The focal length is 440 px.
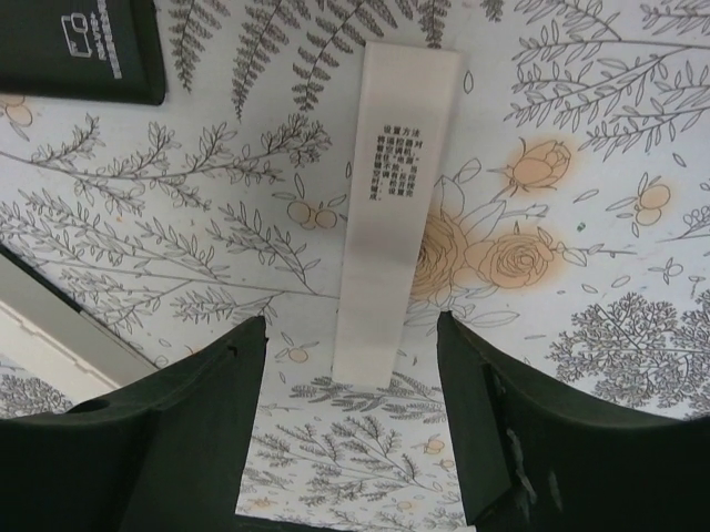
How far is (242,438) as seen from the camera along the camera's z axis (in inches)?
4.73

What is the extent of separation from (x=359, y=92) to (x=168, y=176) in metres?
0.08

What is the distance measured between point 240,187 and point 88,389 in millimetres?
118

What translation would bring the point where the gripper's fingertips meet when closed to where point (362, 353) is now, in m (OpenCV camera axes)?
(0.005, 0.020, 0.057)

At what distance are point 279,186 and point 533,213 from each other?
94 millimetres

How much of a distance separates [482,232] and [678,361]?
0.397ft

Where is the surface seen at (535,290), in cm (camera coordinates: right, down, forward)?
(7.5, 0.8, 18.1)

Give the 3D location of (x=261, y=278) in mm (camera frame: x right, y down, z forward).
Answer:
(-40, 3, 185)

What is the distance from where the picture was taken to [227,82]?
14.0 cm

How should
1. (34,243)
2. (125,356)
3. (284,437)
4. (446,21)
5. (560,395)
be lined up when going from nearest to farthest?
(560,395), (446,21), (34,243), (125,356), (284,437)

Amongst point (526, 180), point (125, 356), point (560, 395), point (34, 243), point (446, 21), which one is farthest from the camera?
point (125, 356)

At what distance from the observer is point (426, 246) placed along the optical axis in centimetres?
17.2

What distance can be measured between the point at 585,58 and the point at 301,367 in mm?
170

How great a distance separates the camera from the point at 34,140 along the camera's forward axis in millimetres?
154

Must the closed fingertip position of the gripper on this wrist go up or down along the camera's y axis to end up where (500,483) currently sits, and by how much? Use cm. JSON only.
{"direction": "down", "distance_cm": 2.3}

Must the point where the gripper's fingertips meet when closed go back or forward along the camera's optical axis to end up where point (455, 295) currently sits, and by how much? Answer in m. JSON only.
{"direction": "forward", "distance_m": 0.035}

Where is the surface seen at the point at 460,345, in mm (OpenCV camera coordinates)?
(29, 20, 118)

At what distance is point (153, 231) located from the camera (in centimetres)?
17.3

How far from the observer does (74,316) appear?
19.4 centimetres

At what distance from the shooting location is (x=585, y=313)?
18.6 centimetres

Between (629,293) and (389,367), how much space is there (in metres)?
0.11

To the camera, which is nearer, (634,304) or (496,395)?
(496,395)

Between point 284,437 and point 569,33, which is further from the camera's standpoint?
point 284,437

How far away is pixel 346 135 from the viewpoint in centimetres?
14.8

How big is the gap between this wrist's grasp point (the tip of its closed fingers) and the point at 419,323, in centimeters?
5.4

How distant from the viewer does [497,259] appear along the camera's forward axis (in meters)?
0.17

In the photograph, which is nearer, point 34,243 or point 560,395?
point 560,395
